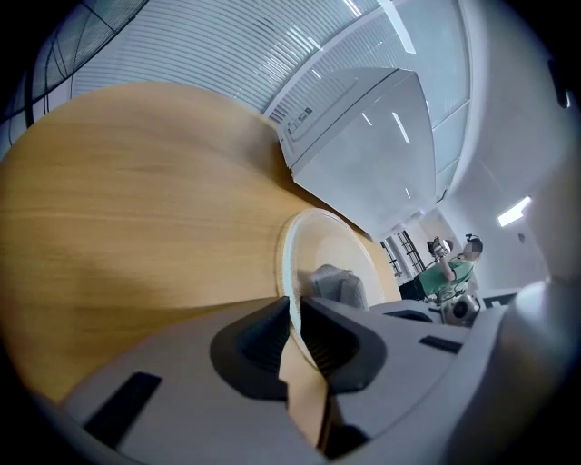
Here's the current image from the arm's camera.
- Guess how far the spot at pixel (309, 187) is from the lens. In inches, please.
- 8.6 inches
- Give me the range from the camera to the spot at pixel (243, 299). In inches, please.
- 3.6 inches
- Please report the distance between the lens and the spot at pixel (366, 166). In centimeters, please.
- 19.7 centimeters
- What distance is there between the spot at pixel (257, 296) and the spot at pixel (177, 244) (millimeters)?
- 71 millimeters
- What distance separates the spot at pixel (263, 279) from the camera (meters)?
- 0.112 meters
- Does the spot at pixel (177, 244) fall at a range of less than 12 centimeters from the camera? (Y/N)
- Y
